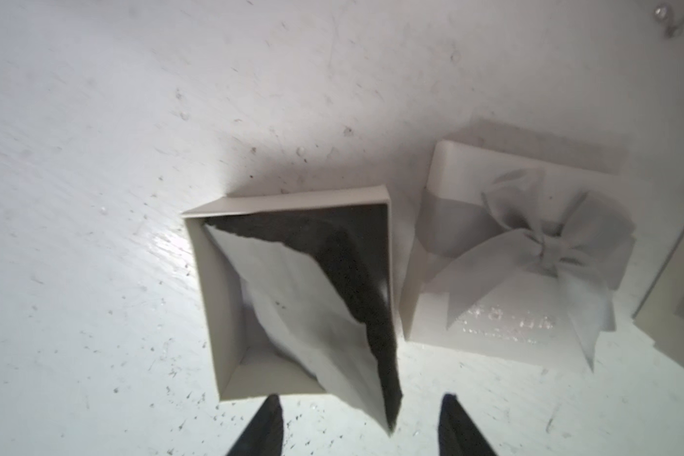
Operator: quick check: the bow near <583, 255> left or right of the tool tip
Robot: Right.
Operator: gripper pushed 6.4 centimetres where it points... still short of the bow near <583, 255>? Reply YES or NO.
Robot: NO.
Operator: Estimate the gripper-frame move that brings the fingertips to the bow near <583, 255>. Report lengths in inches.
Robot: Right: 3.1 inches / up: 1.1 inches / forward: 1.5 inches.
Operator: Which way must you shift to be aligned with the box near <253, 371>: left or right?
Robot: Left.
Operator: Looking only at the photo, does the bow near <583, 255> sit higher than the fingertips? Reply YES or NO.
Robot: YES.
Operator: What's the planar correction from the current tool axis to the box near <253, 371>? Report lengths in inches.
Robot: Left: 1.8 inches / down: 1.0 inches.
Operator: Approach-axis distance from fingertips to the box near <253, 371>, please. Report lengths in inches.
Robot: 1.4 inches.
